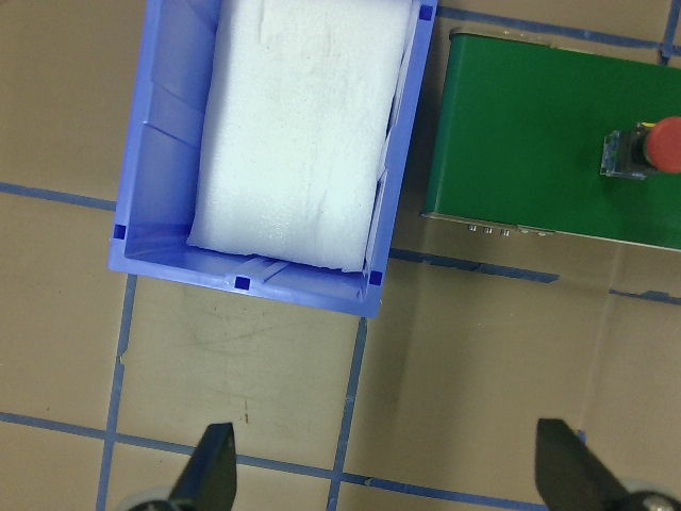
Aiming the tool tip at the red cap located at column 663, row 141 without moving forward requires 21.0 cm to the right and 11.9 cm up.
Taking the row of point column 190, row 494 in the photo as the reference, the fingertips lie above it.
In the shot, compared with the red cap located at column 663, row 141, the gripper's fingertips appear lower.
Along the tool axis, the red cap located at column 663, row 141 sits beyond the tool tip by 19.3 cm.
